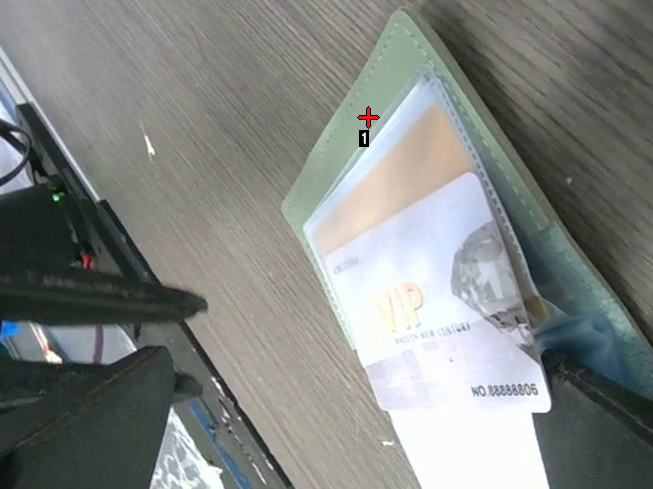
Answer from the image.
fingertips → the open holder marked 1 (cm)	6.4
